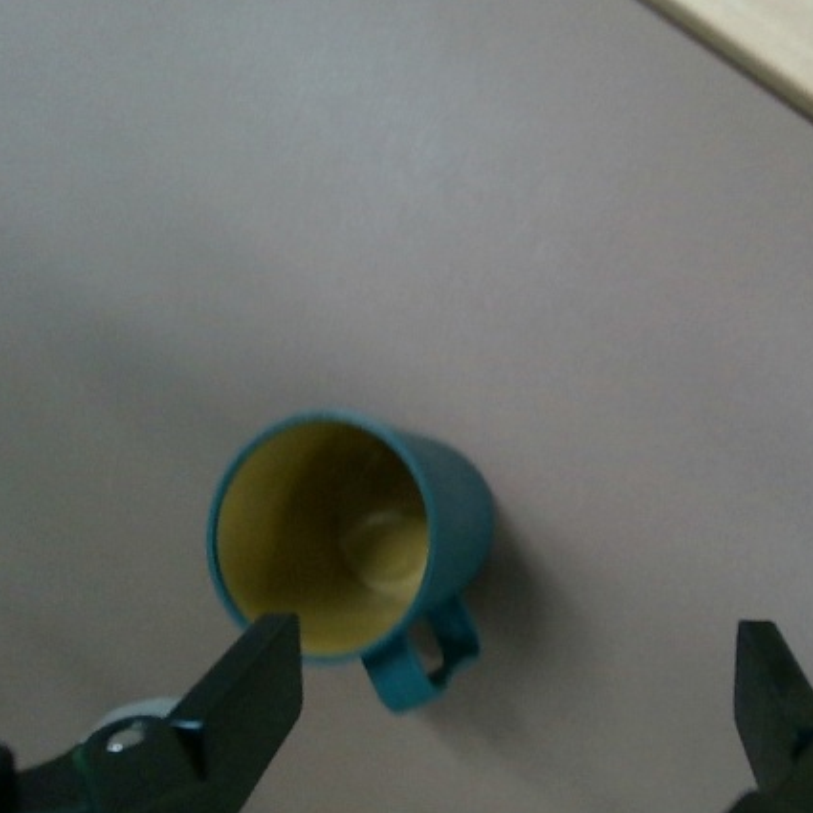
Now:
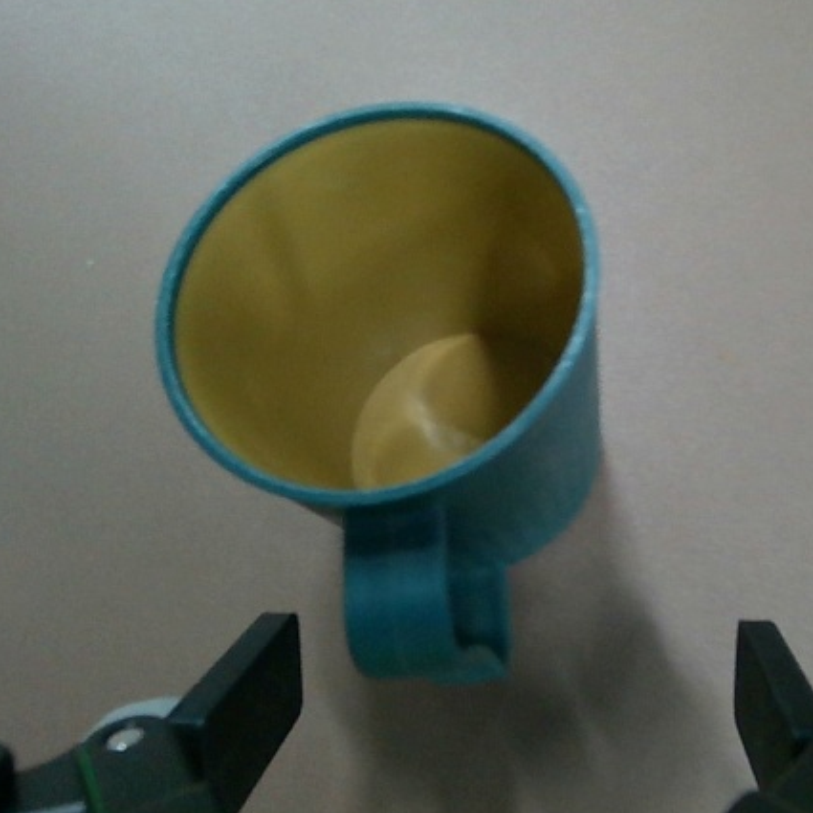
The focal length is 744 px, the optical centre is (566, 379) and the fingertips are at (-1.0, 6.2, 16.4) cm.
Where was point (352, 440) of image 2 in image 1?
[339, 544]
